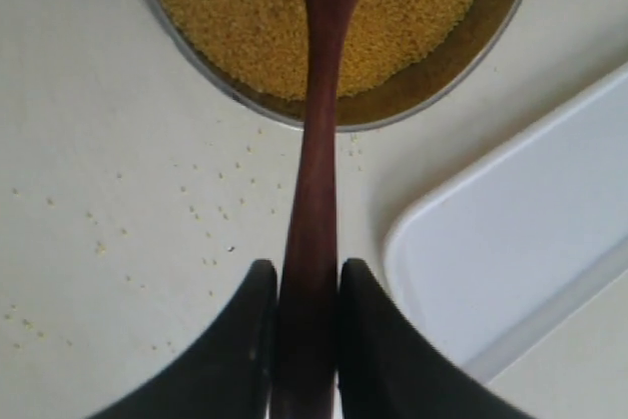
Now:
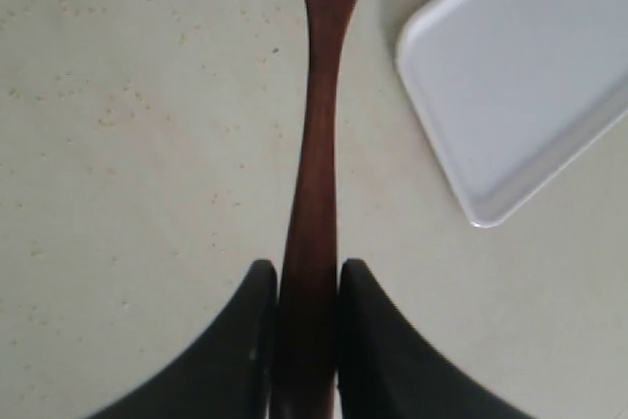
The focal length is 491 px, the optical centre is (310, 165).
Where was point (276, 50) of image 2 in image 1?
[231, 249]
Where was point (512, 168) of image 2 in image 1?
[480, 339]
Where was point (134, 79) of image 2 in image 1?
[18, 305]
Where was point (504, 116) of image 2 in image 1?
[484, 290]
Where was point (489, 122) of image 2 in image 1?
[468, 298]
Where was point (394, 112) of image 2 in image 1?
hidden
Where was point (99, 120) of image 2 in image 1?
out of view
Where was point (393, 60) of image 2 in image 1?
[376, 245]
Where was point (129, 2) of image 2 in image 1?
[19, 210]
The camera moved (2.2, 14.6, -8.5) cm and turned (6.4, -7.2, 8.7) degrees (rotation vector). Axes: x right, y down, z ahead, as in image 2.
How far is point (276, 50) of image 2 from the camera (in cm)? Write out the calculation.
Same point in image 1: (231, 249)
Lens distortion: small
With the camera's turn undone = (231, 249) rotated by (-6.4, 7.2, -8.7) degrees = (310, 312)
Disparity in y = 312 − 50 = 262 px
Pixels from centre = 312 − 165 = 147 px
Depth = (focal length × move down − pixels from centre × move ahead) / disparity = (491 × 14.6 − 147 × (-8.5)) / 262 = (7168.6 − (-1249.5)) / 262 = 8418.1 / 262 = 32.1 cm
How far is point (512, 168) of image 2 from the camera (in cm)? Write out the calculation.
Same point in image 1: (480, 339)
Lens distortion: small
With the camera's turn undone = (480, 339) rotated by (-6.4, 7.2, -8.7) degrees = (595, 380)
Disparity in y = 380 − 168 = 212 px
Pixels from centre = 380 − 165 = 215 px
Depth = (focal length × move down − pixels from centre × move ahead) / disparity = (491 × 14.6 − 215 × (-8.5)) / 212 = (7168.6 − (-1827.5)) / 212 = 8996.1 / 212 = 42.4 cm
